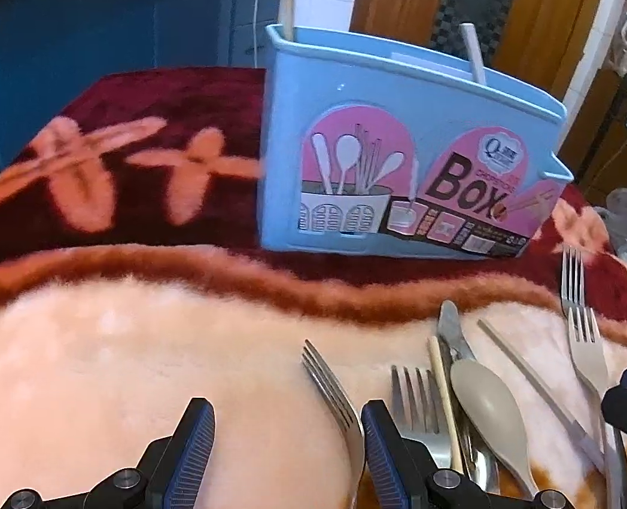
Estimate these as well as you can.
Query: what is distance between the wooden chopstick @ [445, 398] and the beige spoon @ [490, 405]
Answer in metres.
Result: 0.022
Query: Quick one: the point at [501, 213] nearer the lens than the point at [313, 376]? (yes/no)
Result: No
Query: What's farther from the viewpoint: the point at [431, 341] or the beige spoon @ [490, 405]?
Result: point at [431, 341]
